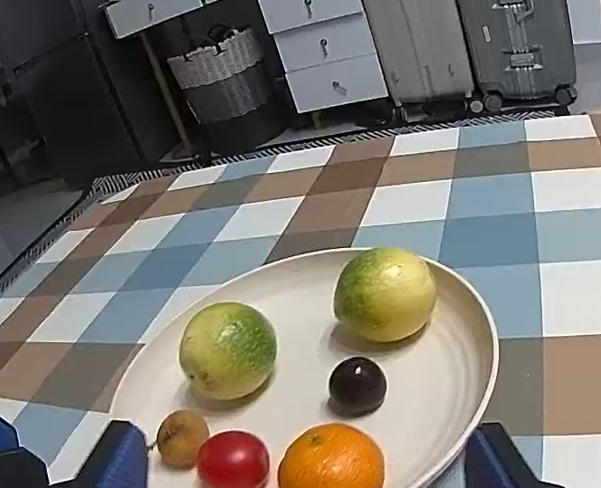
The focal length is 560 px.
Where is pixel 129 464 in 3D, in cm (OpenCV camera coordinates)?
(-3.6, 4.5, 10.5)

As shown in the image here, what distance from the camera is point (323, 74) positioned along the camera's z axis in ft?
6.369

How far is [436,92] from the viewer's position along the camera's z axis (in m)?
1.839

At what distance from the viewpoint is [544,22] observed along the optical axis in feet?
5.103

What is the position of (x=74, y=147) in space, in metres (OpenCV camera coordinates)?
(-1.046, -0.465, 2.418)

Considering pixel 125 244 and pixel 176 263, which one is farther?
pixel 125 244

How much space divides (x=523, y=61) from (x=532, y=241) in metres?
1.549

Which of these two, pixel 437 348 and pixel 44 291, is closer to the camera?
pixel 437 348

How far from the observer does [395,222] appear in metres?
0.408

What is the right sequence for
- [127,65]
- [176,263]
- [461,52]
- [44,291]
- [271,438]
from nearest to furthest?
[271,438], [176,263], [44,291], [461,52], [127,65]

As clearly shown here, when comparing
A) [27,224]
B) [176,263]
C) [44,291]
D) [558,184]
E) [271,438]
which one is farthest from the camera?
[27,224]

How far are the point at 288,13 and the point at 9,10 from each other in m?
1.288

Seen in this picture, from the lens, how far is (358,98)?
6.404 ft

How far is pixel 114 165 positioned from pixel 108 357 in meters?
2.203

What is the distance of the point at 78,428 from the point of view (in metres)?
0.308

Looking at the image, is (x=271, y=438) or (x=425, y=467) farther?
(x=271, y=438)

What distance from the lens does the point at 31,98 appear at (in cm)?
232.1

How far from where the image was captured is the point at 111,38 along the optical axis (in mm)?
2134

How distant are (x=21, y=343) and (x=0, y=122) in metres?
2.728

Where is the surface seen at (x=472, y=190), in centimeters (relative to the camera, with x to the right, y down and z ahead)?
(13.3, -4.3, 41.7)

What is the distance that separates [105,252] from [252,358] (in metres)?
0.322

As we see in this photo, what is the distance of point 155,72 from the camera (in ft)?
7.265

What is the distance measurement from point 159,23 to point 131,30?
169 mm
